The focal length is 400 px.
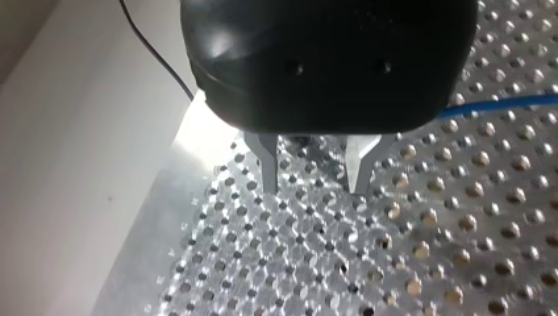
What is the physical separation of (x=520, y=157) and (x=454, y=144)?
0.114 feet

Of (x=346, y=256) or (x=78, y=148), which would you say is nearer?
(x=346, y=256)

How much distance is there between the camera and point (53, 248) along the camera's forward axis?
138.6cm

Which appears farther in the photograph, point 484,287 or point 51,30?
point 51,30

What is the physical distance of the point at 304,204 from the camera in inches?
10.28

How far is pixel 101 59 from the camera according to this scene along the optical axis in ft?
5.94

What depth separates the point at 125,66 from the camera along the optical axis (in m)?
1.70

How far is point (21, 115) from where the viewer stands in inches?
74.42

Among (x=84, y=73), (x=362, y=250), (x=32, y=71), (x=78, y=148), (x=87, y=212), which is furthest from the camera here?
(x=32, y=71)

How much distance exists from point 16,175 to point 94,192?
0.52 metres

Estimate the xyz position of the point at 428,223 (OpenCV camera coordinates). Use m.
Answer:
(0.082, 0.030, 0.227)

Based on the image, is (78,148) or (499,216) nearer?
(499,216)

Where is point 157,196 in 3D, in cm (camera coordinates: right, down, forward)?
(-10.0, 2.1, 31.6)

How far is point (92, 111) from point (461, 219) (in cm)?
170.9

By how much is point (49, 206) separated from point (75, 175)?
5.74 inches

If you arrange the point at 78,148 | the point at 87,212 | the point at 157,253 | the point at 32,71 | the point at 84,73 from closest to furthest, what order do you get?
1. the point at 157,253
2. the point at 87,212
3. the point at 78,148
4. the point at 84,73
5. the point at 32,71

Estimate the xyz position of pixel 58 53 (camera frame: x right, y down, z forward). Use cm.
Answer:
(-112.9, -58.8, 201.3)

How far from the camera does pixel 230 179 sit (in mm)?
295

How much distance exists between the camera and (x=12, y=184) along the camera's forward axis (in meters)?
1.67

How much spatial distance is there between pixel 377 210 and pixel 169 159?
0.18m

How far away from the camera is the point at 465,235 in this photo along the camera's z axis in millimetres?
214

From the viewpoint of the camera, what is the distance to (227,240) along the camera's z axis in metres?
0.27

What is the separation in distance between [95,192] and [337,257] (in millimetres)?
1371
